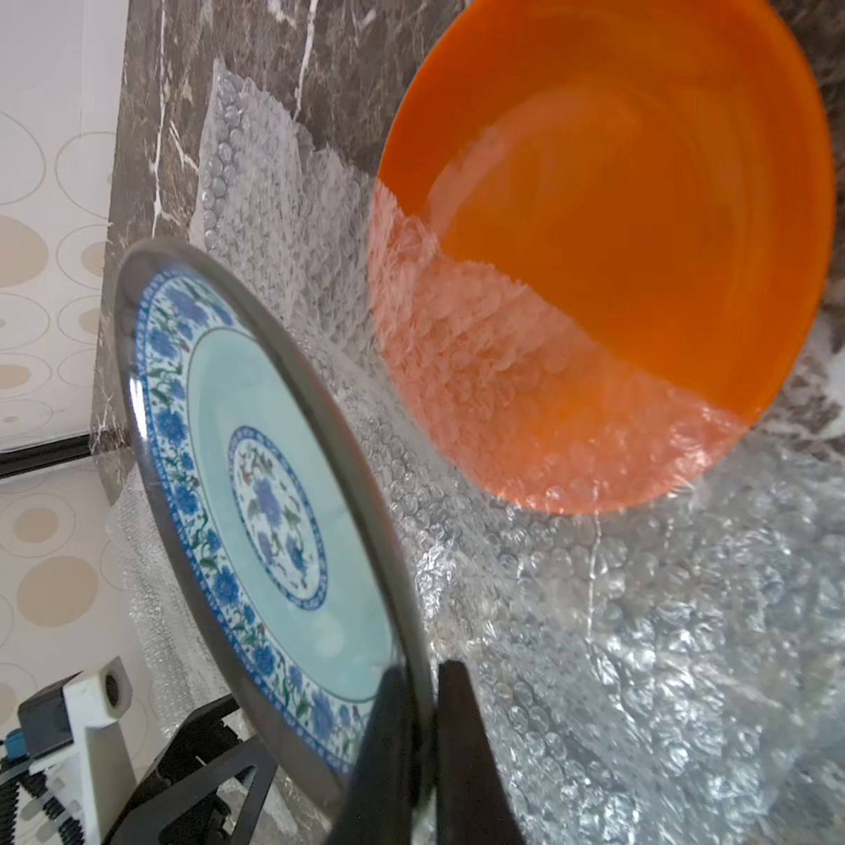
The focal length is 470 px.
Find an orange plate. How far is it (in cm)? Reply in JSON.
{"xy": [630, 182], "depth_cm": 13.5}
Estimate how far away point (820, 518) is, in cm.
12.7
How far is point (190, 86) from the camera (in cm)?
31.2
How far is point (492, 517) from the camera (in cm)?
20.8
